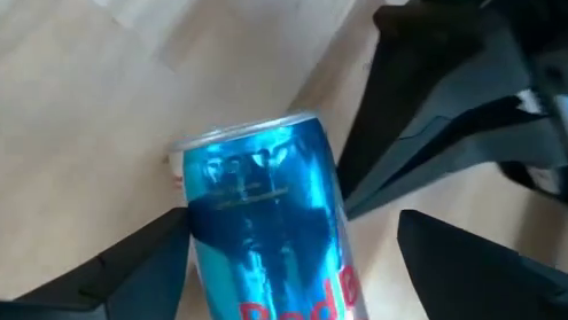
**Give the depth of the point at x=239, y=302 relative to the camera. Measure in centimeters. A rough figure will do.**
I'd say 10 centimeters.

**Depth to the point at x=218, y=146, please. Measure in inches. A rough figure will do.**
Depth: 4 inches.

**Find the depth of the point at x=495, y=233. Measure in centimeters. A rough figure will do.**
Estimated at 28 centimeters.

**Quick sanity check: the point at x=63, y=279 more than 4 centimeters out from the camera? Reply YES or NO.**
YES

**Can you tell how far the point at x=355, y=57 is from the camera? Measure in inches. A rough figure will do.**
It's about 8 inches away.

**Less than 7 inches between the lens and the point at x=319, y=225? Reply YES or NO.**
YES

